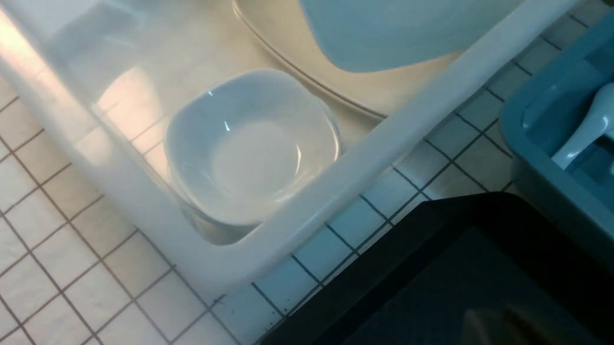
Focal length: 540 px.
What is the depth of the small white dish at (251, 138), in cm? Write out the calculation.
Physical size ≈ 12.9 cm
Edge pixels: (184, 196), (309, 92)
Size in pixels = sqrt((309 - 184)^2 + (196 - 92)^2) = 163 px
Depth = focal length * physical size / size in pixels = 540 * 12.9 / 163 = 42.7 cm
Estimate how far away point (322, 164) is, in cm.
41.0
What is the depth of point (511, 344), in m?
0.094
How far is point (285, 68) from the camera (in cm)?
51.1
